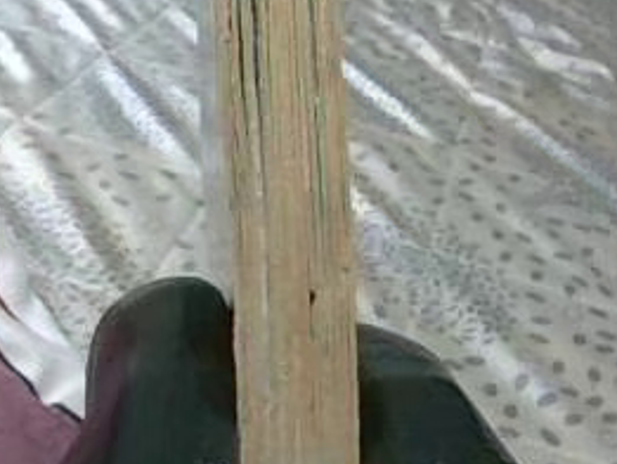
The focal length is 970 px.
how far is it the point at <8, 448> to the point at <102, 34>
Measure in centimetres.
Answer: It comes to 33.6 centimetres.
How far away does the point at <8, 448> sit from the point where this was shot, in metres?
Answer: Close to 0.230 metres.
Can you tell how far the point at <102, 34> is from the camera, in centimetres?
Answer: Its depth is about 52.3 centimetres.
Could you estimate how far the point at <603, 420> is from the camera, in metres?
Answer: I'd estimate 0.351 metres.
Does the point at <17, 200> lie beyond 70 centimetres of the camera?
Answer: no
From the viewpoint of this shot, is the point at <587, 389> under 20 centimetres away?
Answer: no
